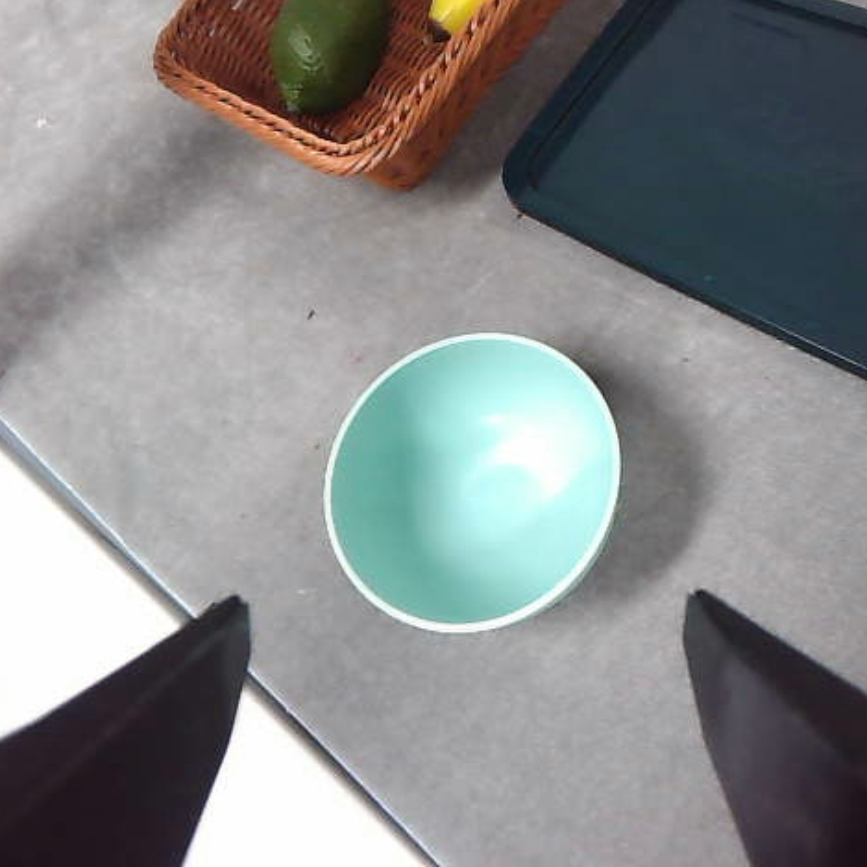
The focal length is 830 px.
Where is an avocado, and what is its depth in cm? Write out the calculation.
Location: (326, 41)
Edge pixels: (270, 48), (385, 48)
Size in pixels = 385 − 270 = 115 px
Physical size ≈ 6.3 cm
Depth = focal length × physical size ÷ size in pixels = 830 × 6.3 ÷ 115 = 45.5 cm
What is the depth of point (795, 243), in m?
0.37
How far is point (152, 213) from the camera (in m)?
0.51
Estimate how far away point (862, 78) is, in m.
0.39
